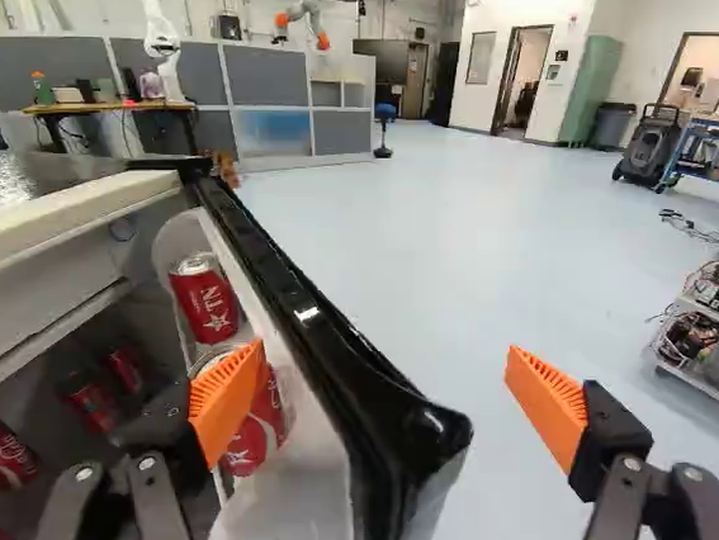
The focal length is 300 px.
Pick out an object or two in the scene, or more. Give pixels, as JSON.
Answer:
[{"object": "red can", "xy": [260, 432]}]

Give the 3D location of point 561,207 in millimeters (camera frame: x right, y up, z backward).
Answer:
(2043, 636, -2902)

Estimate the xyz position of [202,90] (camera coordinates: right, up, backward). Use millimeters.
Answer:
(-1515, 1738, -3162)

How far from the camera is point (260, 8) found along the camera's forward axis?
7433mm

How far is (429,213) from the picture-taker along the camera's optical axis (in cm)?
268.3

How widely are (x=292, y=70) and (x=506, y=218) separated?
2.820 m

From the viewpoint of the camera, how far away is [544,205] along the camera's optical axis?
2.928 m

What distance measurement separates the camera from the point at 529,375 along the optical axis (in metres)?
0.144

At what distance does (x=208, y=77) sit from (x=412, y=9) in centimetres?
806.2

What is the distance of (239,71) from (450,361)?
3.515 metres

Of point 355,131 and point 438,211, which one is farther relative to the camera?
point 355,131

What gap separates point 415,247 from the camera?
2.083 m

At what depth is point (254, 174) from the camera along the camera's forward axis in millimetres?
3705

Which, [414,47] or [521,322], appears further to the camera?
[414,47]

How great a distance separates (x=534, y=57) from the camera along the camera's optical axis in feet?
21.185

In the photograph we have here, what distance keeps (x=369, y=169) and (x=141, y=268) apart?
3.836 meters

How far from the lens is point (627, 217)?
8.764 ft

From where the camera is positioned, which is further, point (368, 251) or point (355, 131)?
point (355, 131)
